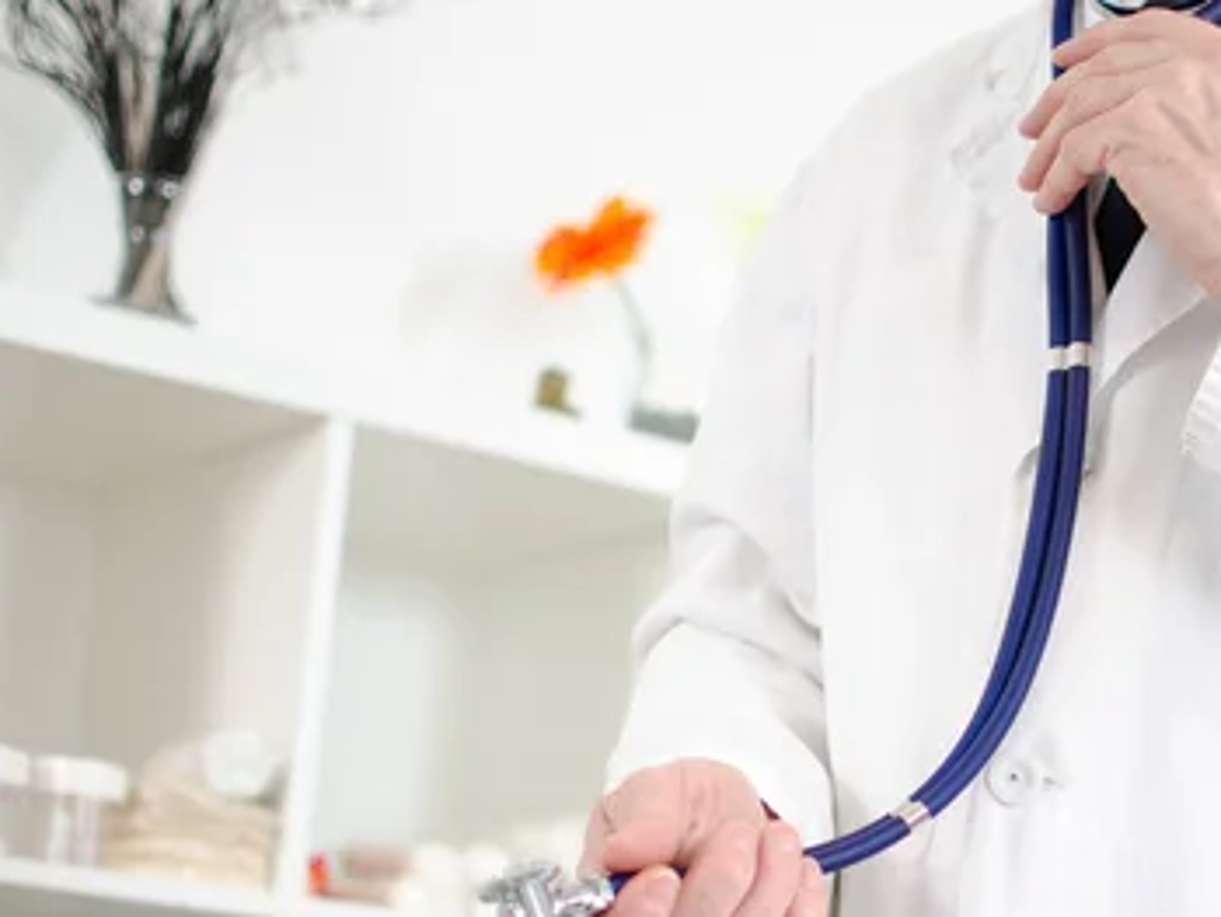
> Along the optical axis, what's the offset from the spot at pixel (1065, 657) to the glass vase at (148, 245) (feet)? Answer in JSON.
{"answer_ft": 3.9}
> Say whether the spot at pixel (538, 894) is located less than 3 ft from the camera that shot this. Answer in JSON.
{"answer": false}
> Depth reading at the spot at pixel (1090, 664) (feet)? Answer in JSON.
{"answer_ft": 7.8}
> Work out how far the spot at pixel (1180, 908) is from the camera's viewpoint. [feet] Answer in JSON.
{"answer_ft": 7.6}
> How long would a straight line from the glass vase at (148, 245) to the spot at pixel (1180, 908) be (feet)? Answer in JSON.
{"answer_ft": 5.2}
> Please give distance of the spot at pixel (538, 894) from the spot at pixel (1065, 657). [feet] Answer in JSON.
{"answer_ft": 1.4}
